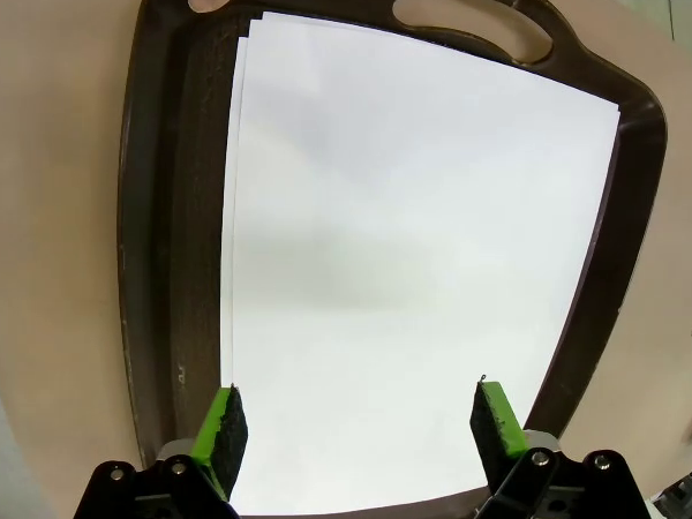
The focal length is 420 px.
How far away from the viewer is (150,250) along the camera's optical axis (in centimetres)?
17.9

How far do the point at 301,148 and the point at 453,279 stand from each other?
0.111 meters

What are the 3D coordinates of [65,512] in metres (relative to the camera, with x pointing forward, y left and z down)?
(0.225, 0.220, 0.191)

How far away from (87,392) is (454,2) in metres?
0.287

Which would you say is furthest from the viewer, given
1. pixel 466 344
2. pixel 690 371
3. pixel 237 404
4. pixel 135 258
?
pixel 690 371

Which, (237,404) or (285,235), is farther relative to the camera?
(285,235)

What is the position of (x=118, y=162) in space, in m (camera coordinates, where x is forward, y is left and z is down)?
(0.166, 0.103, -0.045)

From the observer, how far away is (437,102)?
0.191 m

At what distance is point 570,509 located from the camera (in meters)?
0.083

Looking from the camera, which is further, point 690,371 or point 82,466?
point 690,371

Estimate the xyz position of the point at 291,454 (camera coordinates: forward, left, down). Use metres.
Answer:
(0.247, 0.036, 0.126)

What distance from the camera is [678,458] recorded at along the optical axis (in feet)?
1.569

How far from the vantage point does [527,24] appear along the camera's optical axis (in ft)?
0.591

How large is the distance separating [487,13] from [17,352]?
1.026 ft

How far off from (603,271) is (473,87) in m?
0.151

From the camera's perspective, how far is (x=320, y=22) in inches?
6.54

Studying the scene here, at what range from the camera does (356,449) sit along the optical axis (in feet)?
0.852

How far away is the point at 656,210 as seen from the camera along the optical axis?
0.256 metres

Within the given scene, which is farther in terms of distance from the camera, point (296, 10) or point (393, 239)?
point (393, 239)

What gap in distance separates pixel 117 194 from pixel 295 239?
89mm

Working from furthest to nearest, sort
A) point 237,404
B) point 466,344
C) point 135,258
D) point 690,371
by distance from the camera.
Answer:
point 690,371 > point 466,344 > point 135,258 > point 237,404

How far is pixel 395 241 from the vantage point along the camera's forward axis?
212 millimetres

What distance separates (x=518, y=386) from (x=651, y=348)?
17.1cm
